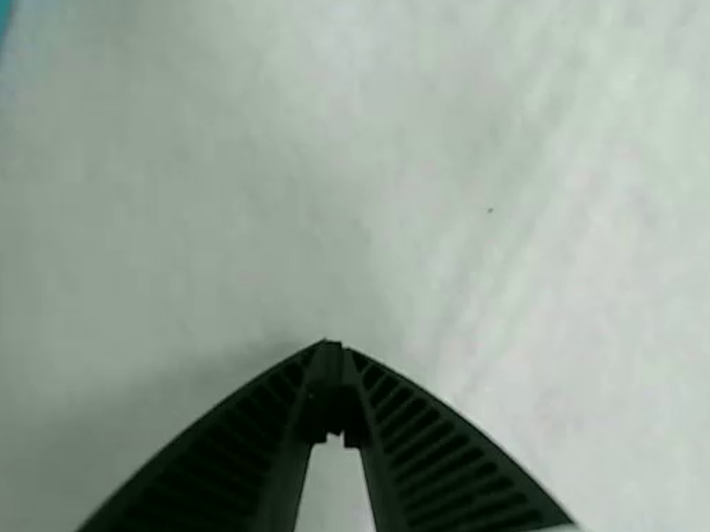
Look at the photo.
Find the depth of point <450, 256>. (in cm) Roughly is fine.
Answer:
13
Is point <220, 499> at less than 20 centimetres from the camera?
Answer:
Yes
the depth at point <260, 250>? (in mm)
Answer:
134
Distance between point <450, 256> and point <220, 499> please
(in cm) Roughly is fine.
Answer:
7
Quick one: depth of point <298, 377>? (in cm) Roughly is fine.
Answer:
12
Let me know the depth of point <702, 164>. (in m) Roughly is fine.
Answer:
0.12
